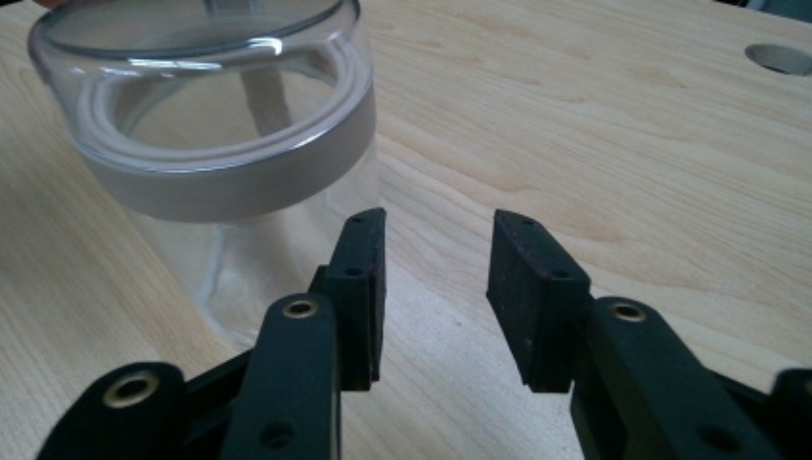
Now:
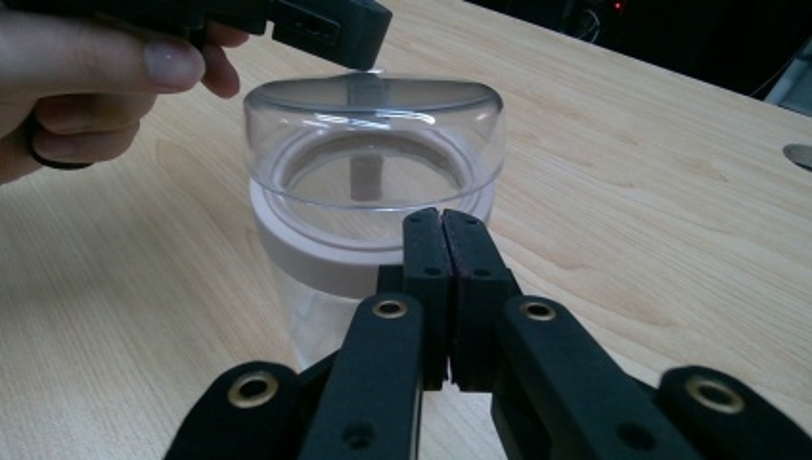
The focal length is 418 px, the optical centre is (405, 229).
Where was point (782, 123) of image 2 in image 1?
[746, 24]
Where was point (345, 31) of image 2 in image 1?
moved
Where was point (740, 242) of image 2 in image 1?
[696, 148]
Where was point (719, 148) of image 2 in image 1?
[677, 55]
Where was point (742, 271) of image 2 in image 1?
[697, 177]
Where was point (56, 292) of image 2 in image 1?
out of view
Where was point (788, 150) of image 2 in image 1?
[750, 51]
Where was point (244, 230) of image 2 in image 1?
hidden
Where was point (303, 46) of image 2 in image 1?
moved
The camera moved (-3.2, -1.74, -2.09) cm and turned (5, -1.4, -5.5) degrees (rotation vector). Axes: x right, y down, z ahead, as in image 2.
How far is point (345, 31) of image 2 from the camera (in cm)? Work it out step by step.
Same point in image 1: it moved, so can't triangulate
Estimated depth ≈ 14.9 cm
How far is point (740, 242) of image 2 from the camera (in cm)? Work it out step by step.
Same point in image 1: (696, 148)
Lens distortion: small
With the camera's turn undone = (696, 148) rotated by (-5, 1.4, 5.5) degrees = (713, 213)
Parallax in y = 213 − 242 = -29 px
Pixels from centre = 213 − 229 = -16 px
Depth = (focal length × move down − pixels from centre × move ahead) / parallax = (418 × (-1.74) − (-16) × (-2.09)) / (-29) = (-727.32 − 33.44) / (-29) = -760.76 / (-29) = 26.2 cm
